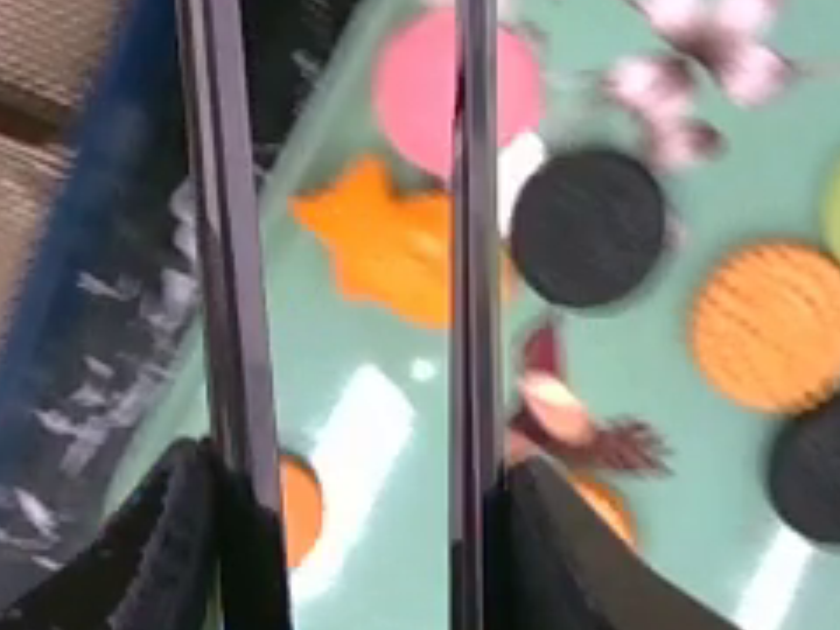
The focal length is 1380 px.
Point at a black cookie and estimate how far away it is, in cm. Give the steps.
Pixel: (593, 208)
Opposite edges: (588, 148), (588, 306)
Size in the image = 306 - 148 = 158 px
Real size ≈ 4.3 cm
Depth = focal length × real size / size in the image = 1380 × 4.3 / 158 = 37.6 cm
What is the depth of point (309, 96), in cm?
39.2
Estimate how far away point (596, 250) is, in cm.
37.9
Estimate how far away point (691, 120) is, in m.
0.386
